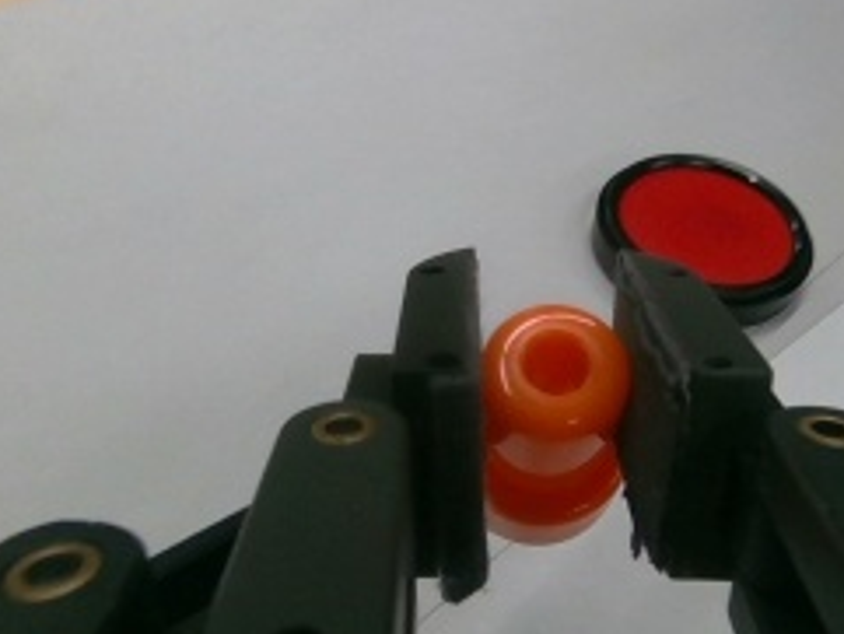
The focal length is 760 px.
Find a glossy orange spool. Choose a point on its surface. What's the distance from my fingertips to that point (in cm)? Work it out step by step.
Where the fingertips would meet: pixel (527, 356), depth ~ 10.8 cm
Glossy orange spool: pixel (551, 352), depth ~ 10.4 cm
Forward = object depth - fingertip depth = 10.4 - 10.8 = -0.4 cm
Right of the fingertips ~ 0.3 cm
Down from the fingertips ~ 0.0 cm
Total distance = sqrt(forward**2 + right**2 + down**2) = sqrt((-0.4)**2 + 0.3**2 + 0.0**2) = 0.5 cm
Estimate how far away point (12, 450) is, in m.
0.18
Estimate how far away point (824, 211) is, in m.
0.27
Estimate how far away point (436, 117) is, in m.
0.28
